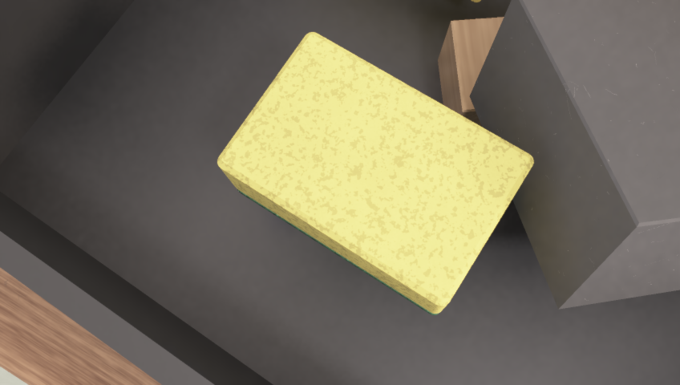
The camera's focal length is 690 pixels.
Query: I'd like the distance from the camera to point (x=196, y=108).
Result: I'd estimate 35 centimeters.
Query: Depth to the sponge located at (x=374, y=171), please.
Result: The sponge located at (x=374, y=171) sits about 23 centimeters away.
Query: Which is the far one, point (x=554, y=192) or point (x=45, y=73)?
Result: Point (x=45, y=73), by depth.
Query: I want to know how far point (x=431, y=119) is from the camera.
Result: It's 24 centimeters away.
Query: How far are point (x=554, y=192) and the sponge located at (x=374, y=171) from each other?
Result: The distance is about 6 centimeters.
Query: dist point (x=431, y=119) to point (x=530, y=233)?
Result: Approximately 6 centimeters.
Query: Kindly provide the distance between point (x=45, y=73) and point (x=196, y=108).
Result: The distance is about 7 centimeters.
